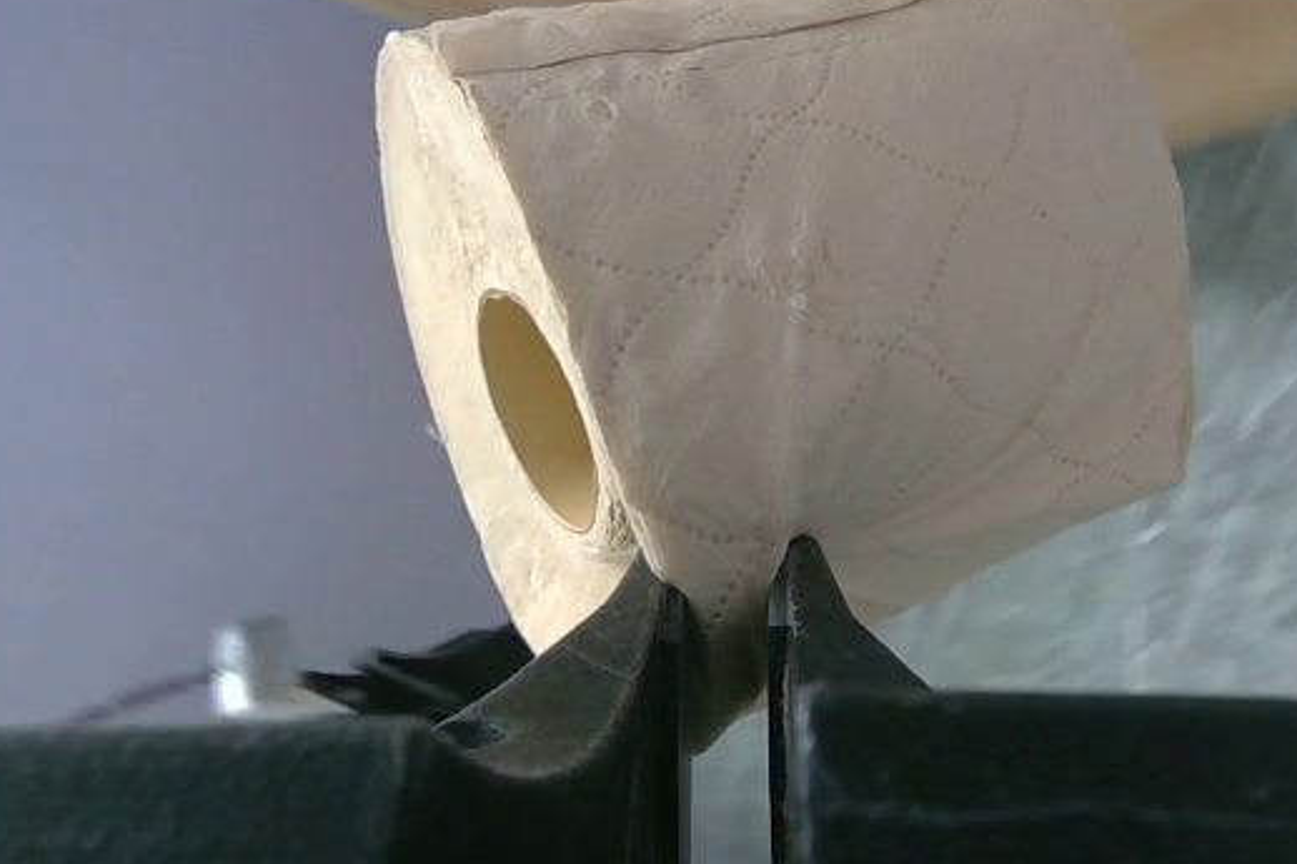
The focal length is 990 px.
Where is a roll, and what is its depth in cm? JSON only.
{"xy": [777, 261], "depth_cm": 12.8}
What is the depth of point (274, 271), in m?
0.765
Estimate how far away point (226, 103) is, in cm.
75.3
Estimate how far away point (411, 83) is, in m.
0.140
